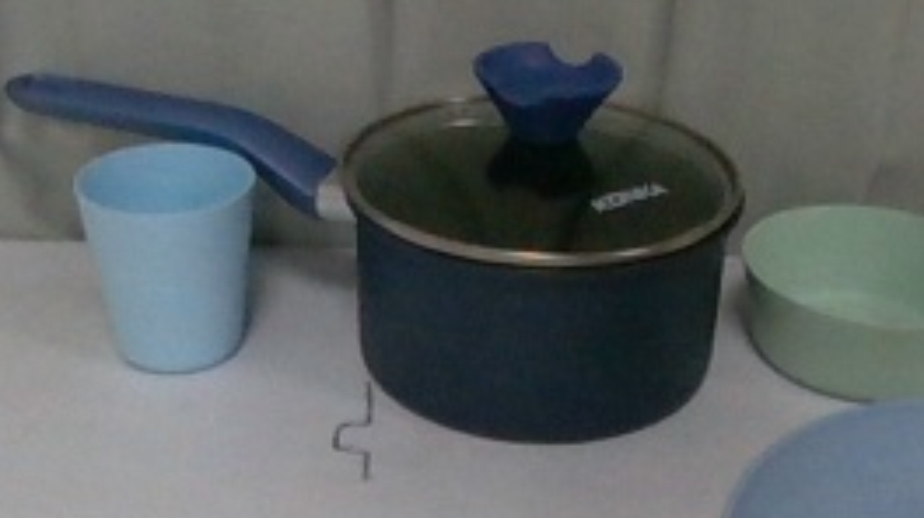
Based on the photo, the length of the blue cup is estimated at 102 mm.
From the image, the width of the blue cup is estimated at 63 mm.
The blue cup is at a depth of 633 mm.
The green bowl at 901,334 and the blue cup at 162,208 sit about 327 mm from each other.
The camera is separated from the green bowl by 586 mm.
